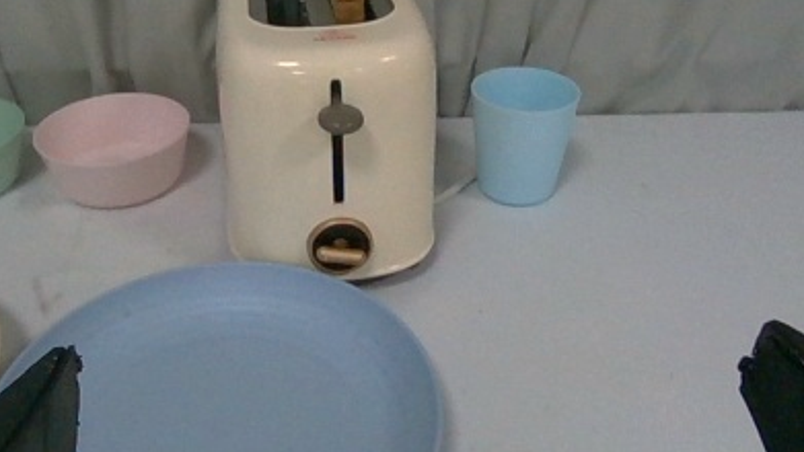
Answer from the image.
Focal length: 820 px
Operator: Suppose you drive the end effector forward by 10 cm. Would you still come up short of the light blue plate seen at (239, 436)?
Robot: yes
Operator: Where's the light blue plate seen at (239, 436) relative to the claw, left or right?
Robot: Looks like left.
